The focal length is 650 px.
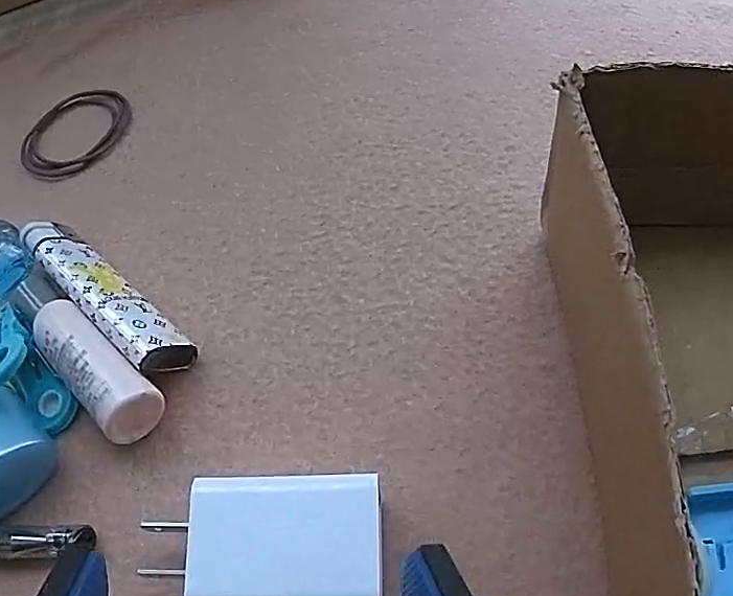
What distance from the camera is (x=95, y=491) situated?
17.1 cm

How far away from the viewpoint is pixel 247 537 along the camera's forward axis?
140 mm

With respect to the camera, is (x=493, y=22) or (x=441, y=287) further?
(x=493, y=22)

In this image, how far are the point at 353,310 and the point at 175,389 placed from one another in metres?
0.060

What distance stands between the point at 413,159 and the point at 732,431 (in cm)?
14.0

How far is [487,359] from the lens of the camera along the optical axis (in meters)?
0.185

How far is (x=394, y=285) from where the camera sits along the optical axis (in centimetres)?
20.1

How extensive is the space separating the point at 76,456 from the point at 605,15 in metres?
0.294

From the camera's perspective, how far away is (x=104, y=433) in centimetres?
16.8

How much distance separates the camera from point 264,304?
20.1 centimetres

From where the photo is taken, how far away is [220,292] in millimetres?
205

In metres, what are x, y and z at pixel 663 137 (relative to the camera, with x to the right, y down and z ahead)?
(0.089, -0.049, 0.173)

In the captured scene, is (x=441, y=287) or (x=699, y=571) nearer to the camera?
(x=699, y=571)

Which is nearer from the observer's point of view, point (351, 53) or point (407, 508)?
point (407, 508)

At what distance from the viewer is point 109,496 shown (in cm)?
17.0

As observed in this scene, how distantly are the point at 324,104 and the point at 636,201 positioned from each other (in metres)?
0.125

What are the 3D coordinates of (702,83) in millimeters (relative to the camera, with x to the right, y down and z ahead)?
(96, -63, 159)
